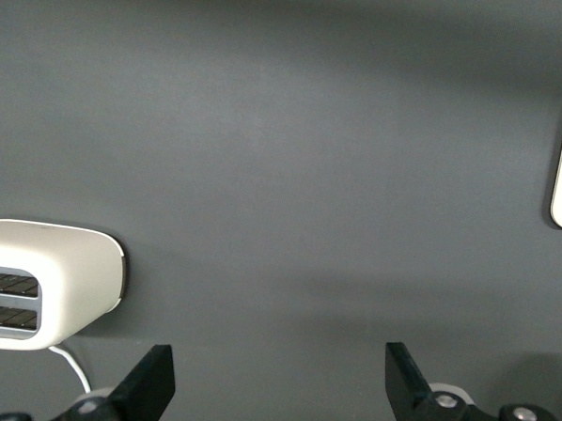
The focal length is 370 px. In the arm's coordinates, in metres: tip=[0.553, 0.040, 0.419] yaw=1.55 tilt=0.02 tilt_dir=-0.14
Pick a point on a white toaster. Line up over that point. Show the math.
White toaster: pixel (56, 282)
Going straight down, the gripper lands at: (298, 241)
Error right in the image ≈ -0.285 m
Error up in the image ≈ -0.022 m
Image right, in the arm's axes = (cos(yaw), sin(yaw)) = (cos(1.55), sin(1.55)) = (0.021, 1.000)
Image up, in the arm's axes = (-sin(yaw), cos(yaw)) = (-1.000, 0.021)
Move = error right · image right + error up · image up = -0.285 · (0.021, 1.000) + (-0.022) · (-1.000, 0.021) = (0.016, -0.285) m
New position = tip + move = (0.553, 0.040) + (0.016, -0.285) = (0.569, -0.245) m
Length of the move = √(0.016² + (-0.285)²) = 0.285 m
Already lined up (within 0.02 m)? 0.285 ≥ 0.02, so no
